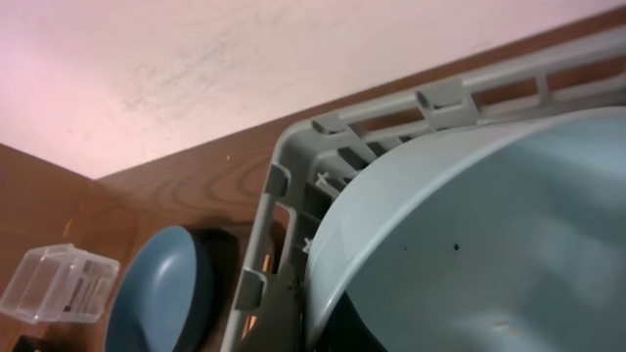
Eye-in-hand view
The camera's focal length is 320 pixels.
[request] What's the depth of the point at (179, 296) in this frame?
[A] 16.5 cm [B] 44.1 cm [C] 27.0 cm [D] 10.1 cm
[reply] B
[request] Please estimate how far the point at (411, 106) lies from the point at (105, 253).
[A] 125.9 cm [B] 74.4 cm [C] 43.9 cm
[reply] B
[request] At what distance from the camera does the point at (32, 237) appear?
[A] 90.4 cm [B] 127.1 cm
[reply] A
[request] Distance from the point at (32, 237) to the point at (215, 189)?
[A] 148.7 cm [B] 76.4 cm [C] 39.3 cm
[reply] B
[request] distance from camera to the point at (101, 82)?
[A] 115.2 cm [B] 49.7 cm [C] 75.7 cm
[reply] B
[request] Please determine whether the point at (105, 253) is closer to the camera than the point at (215, 189).
[A] Yes [B] No
[reply] B
